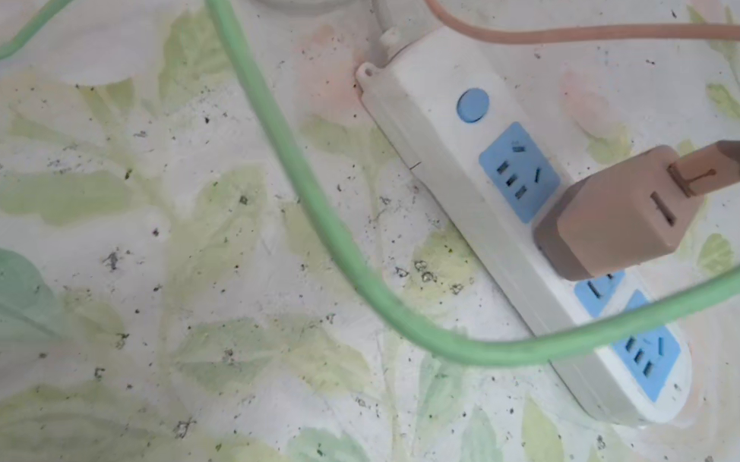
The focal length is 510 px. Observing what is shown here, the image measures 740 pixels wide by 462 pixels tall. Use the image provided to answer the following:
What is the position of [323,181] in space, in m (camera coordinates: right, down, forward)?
(-0.021, -0.020, 0.216)

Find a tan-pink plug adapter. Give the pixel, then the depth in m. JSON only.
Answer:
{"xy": [612, 214], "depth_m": 0.193}

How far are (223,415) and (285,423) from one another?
0.074 feet

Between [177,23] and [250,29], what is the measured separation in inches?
1.22

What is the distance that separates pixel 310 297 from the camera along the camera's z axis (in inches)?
7.88

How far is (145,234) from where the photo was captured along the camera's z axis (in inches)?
6.94

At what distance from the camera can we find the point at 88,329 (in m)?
0.160

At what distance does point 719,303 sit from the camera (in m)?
0.322

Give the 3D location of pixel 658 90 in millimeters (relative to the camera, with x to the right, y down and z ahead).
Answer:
(184, -86, 350)

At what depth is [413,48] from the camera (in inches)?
8.60

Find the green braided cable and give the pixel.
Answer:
[241, 42]

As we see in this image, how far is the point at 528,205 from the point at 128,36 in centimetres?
17.6

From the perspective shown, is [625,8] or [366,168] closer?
[366,168]

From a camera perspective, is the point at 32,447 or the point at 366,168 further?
the point at 366,168

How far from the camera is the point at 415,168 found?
233 mm

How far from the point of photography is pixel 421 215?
0.235 meters

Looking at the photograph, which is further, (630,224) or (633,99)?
(633,99)

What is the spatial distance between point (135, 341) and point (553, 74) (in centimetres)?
25.9

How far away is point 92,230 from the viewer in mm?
168
